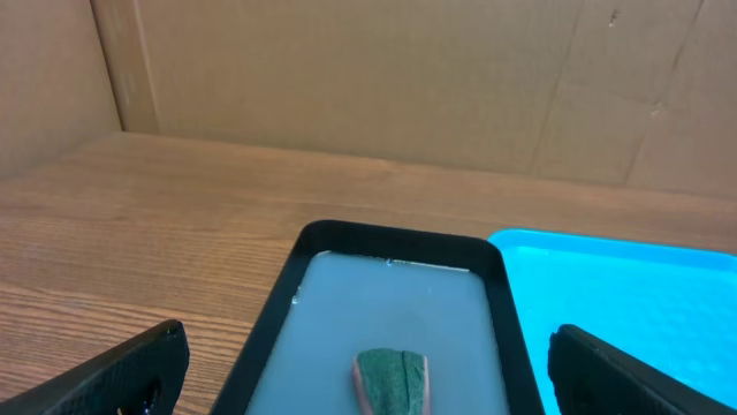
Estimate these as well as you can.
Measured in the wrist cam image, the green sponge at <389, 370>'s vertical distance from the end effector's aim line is 131 mm down.
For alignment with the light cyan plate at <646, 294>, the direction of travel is right.
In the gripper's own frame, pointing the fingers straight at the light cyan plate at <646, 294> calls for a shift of 271 mm right and 163 mm down.
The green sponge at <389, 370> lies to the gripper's right.
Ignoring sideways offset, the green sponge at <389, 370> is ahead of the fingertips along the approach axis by 103 mm.
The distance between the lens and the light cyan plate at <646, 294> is 363 mm.
